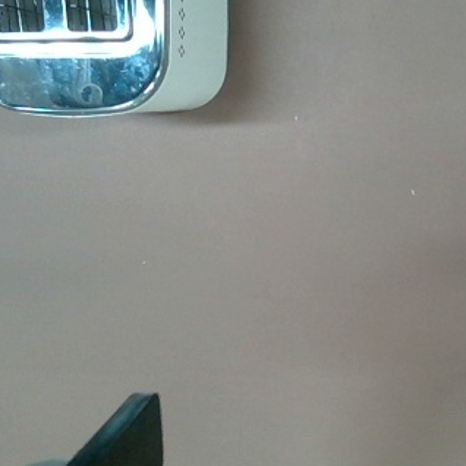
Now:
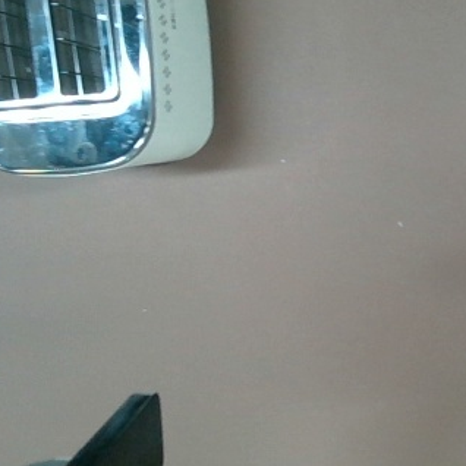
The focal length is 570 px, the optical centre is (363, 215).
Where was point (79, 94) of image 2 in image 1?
[88, 31]
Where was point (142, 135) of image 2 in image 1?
[153, 80]
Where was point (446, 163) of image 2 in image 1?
[465, 132]
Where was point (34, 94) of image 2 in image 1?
[40, 27]
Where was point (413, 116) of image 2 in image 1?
[435, 81]
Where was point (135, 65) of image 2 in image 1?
[149, 3]
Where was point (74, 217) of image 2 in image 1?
[76, 161]
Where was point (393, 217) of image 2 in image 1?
[406, 185]
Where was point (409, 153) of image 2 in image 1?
[427, 119]
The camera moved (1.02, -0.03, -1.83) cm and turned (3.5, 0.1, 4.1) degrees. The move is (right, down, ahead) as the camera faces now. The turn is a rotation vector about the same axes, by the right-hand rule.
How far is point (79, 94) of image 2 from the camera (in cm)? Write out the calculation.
Match in image 1: (88, 31)
Lens distortion: small
Without the rotation = (88, 31) rotated by (-3.5, -0.1, -4.1) degrees = (80, 88)
Disparity in y = 88 − 94 = -6 px, too small to triangulate
Depth by eye ≈ 41.8 cm
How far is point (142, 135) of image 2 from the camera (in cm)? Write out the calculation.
Match in image 1: (153, 80)
Lens distortion: small
Without the rotation = (153, 80) rotated by (-3.5, -0.1, -4.1) degrees = (147, 131)
Disparity in x = 147 − 142 = 5 px, too small to triangulate
Depth by eye ≈ 42.3 cm
